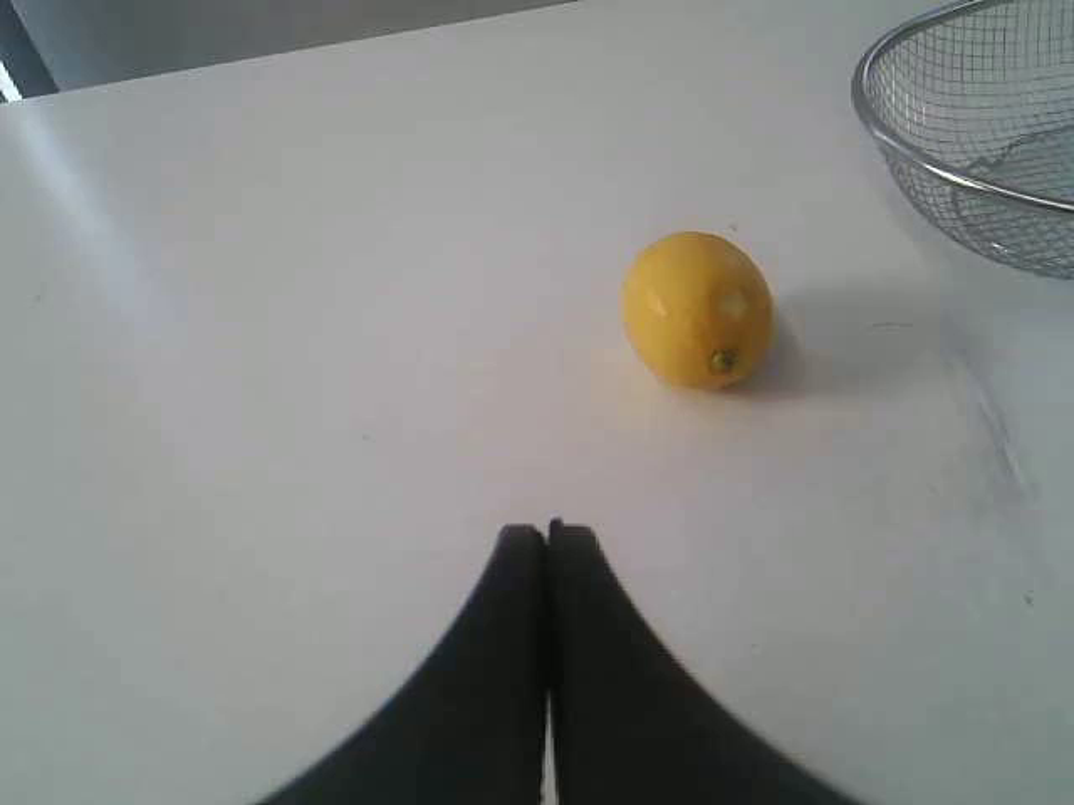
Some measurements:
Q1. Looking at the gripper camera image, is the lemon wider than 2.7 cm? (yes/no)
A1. Yes

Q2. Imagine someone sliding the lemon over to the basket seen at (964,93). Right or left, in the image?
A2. right

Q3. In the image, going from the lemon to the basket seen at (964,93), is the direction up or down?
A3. up

